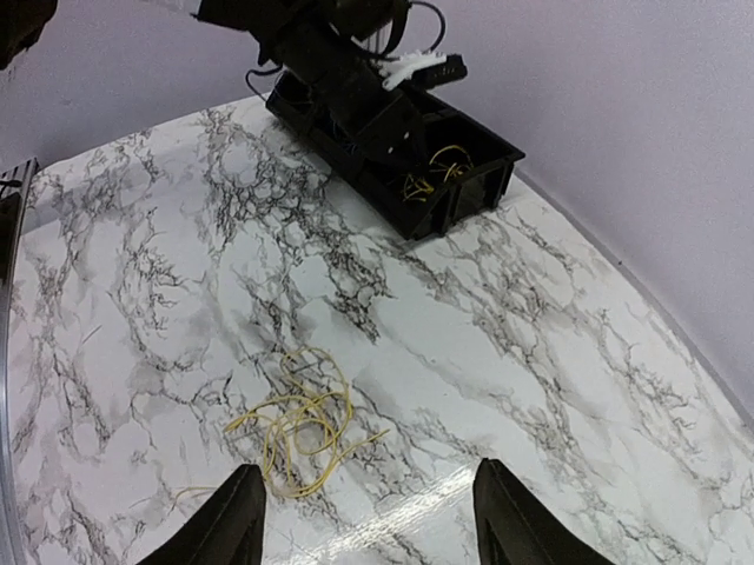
Is it a move to the right to line the TCP up with the black divided bin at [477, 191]? (yes/no) -> Yes.
How far forward of the tool tip is the black divided bin, along the tool axis? Report lengths in cm. -> About 38.6 centimetres.
